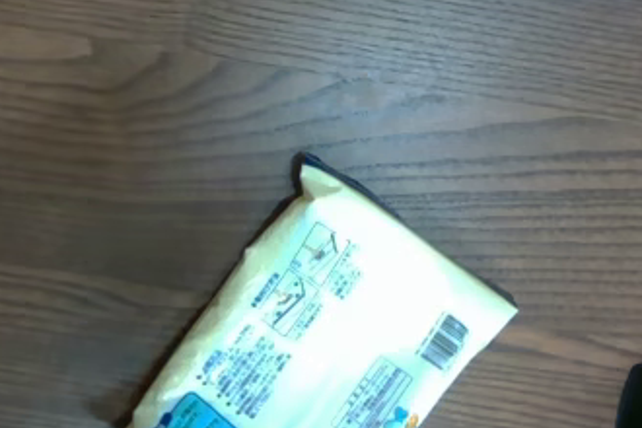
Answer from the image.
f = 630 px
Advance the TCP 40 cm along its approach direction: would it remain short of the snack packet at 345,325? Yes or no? no
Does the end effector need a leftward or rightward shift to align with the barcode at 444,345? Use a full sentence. The lateral correction needed for the barcode at 444,345 is to the right.
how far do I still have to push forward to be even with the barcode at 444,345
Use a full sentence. Along where the gripper points, the separation between its tips and the barcode at 444,345 is 17.0 cm.
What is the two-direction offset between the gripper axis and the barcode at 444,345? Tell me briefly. Shift 8.2 cm right and 13.8 cm down.
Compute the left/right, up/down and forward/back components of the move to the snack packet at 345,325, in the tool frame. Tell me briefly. Move 3.5 cm right, 13.6 cm down and 18.2 cm forward.
